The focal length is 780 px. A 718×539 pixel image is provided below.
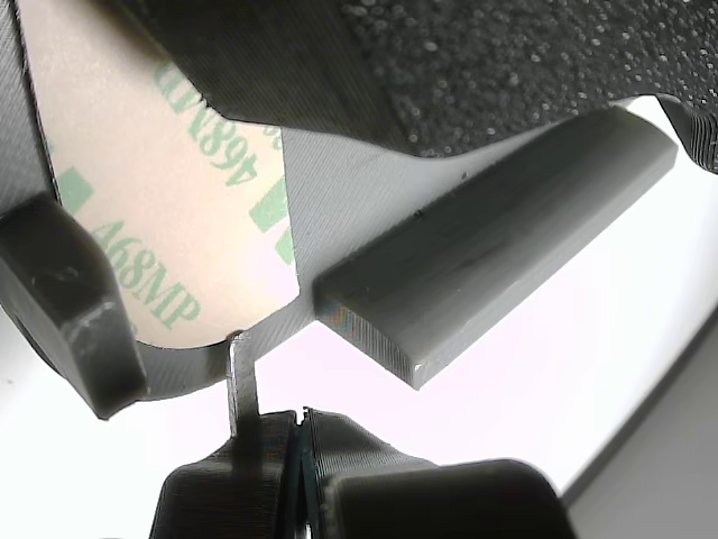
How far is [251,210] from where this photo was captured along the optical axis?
0.10m

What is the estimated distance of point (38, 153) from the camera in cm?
7.2

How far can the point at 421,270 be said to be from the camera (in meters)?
0.12

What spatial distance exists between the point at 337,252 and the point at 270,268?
1.5cm

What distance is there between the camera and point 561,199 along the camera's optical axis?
136mm

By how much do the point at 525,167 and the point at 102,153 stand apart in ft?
0.29

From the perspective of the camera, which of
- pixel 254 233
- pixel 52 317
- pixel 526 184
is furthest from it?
pixel 526 184

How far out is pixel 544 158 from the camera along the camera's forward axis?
0.14m

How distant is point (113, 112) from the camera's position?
76mm

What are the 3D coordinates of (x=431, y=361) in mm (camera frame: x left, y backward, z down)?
(-9, -112, 11)

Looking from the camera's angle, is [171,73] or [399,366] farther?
[399,366]

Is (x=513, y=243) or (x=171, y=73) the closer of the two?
(x=171, y=73)

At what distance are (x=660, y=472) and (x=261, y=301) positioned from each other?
68.7cm

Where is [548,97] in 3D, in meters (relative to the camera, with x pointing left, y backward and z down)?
(-0.015, -0.063, -0.016)

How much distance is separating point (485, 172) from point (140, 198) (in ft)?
0.24

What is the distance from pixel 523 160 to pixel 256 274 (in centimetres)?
6.3

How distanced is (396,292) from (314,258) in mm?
13

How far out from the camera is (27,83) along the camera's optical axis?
0.07 meters

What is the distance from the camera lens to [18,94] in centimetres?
6.7

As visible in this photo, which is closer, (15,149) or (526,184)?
(15,149)

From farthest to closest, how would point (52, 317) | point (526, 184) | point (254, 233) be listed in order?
point (526, 184)
point (254, 233)
point (52, 317)

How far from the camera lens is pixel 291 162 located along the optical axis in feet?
0.34

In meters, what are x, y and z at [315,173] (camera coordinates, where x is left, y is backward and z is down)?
(0.008, -0.107, -0.016)
